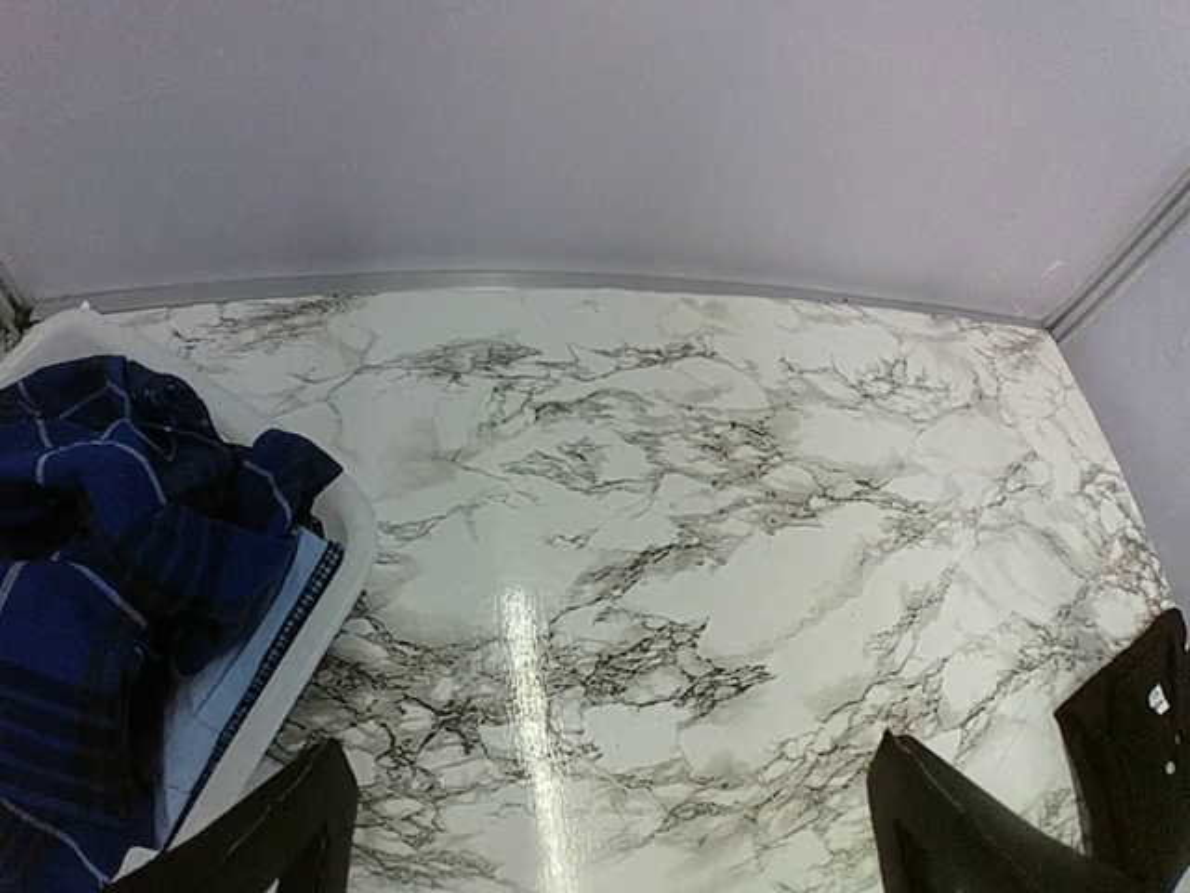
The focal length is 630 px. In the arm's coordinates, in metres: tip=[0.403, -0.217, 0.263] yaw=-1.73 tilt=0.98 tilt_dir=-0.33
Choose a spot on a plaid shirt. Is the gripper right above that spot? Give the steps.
Plaid shirt: pixel (145, 544)
Where the gripper would land: (502, 789)
Error right in the image ≈ -0.132 m
Error up in the image ≈ 0.058 m
Image right, in the arm's axes = (cos(yaw), sin(yaw)) = (cos(-1.73), sin(-1.73)) = (-0.159, -0.987)
Image up, in the arm's axes = (-sin(yaw), cos(yaw)) = (0.987, -0.159)
Move = error right · image right + error up · image up = -0.132 · (-0.159, -0.987) + 0.058 · (0.987, -0.159) = (0.078, 0.121) m
Target = tip + move = (0.403, -0.217) + (0.078, 0.121) = (0.481, -0.096) m
Length of the move = √(0.078² + 0.121²) = 0.144 m
Lined up (within 0.02 m)? 0.144 ≥ 0.02, so no
